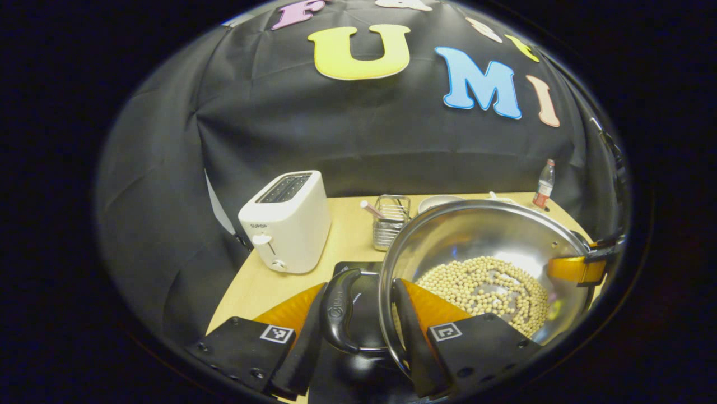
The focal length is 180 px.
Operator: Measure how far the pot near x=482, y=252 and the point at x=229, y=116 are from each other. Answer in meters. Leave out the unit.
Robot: 0.833
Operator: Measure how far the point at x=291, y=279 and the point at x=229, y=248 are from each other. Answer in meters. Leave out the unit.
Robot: 0.459
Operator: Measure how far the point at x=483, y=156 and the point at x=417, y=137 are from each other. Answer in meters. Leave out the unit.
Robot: 0.273
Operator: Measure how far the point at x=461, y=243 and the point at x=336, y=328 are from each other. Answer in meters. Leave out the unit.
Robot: 0.202
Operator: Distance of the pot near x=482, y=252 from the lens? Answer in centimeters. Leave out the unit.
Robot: 20.4
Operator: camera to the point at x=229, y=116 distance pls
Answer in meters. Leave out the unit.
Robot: 0.448
